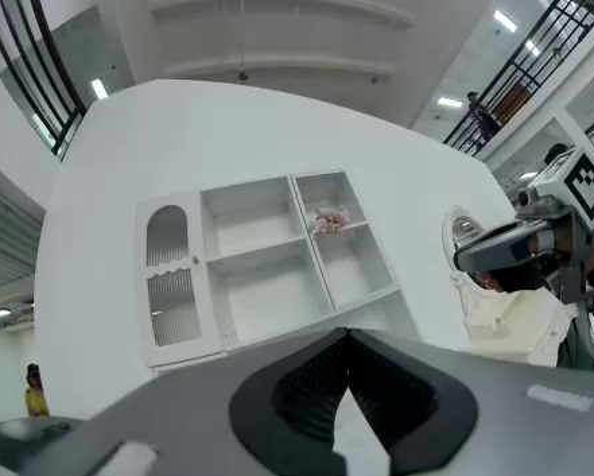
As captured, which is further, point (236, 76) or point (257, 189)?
point (236, 76)

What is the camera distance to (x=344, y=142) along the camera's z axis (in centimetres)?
137.3

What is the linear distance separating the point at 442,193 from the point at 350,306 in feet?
4.00

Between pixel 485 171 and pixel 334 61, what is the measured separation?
12.711ft

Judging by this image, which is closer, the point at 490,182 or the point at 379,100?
the point at 490,182

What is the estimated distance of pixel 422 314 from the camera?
914 mm

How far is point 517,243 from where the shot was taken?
0.12 m

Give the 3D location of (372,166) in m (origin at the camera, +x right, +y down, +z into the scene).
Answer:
(0.510, -0.504, 1.297)

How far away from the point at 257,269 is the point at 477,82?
20.892 ft

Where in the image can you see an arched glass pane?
(171,275)

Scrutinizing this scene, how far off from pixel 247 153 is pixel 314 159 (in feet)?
1.42

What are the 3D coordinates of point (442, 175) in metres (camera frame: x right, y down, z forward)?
(1.170, -0.520, 1.347)

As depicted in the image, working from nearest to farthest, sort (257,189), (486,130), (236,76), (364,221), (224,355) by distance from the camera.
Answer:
(224,355)
(364,221)
(257,189)
(486,130)
(236,76)

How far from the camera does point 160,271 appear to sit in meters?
0.72

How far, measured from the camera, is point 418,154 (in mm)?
1416

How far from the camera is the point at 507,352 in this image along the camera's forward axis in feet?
1.81

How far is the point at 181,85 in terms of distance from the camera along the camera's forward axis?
5.210ft

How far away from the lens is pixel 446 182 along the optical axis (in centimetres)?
132.3
